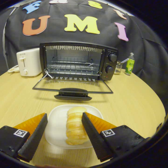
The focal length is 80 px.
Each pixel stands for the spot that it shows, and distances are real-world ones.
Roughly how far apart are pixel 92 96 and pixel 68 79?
0.144 metres

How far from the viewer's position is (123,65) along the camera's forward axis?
0.786 m

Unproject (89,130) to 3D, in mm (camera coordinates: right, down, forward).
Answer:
(14, 79, 94)

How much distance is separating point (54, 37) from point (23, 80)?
20.50 inches

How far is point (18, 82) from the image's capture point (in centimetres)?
26.7

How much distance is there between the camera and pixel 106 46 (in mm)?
268

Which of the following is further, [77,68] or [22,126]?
[77,68]

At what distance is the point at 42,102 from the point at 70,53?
41.1 cm

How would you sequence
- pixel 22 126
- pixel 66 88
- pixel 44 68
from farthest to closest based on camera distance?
1. pixel 44 68
2. pixel 66 88
3. pixel 22 126

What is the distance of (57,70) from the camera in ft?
1.144

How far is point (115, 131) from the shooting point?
70 mm

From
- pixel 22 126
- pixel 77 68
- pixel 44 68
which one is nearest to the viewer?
pixel 22 126

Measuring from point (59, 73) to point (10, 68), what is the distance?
743 millimetres

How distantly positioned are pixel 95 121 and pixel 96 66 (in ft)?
1.003

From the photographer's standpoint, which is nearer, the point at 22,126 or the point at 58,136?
the point at 22,126

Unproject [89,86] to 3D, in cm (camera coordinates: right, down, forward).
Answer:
(2.2, 1.3, 31.5)

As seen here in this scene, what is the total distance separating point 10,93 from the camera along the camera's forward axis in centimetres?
19.1

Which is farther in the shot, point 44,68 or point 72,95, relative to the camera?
point 44,68

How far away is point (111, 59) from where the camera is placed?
11.30 inches

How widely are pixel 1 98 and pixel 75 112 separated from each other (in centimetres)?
28.2

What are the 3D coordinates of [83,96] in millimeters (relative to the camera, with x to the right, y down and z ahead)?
(-1, 42, 220)

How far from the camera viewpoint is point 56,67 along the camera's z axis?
366 millimetres

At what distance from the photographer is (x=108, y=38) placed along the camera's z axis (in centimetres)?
60.5
